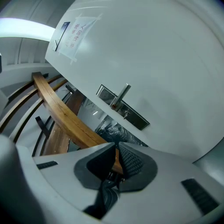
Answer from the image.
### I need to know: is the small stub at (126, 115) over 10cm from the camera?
Yes

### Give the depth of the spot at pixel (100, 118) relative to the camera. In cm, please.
Around 305.9cm

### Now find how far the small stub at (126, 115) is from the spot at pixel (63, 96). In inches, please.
Around 129.6in

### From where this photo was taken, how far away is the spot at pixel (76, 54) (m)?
Around 0.315m

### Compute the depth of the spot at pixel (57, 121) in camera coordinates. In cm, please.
Around 55.9cm

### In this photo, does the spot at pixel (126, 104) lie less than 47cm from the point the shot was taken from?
Yes

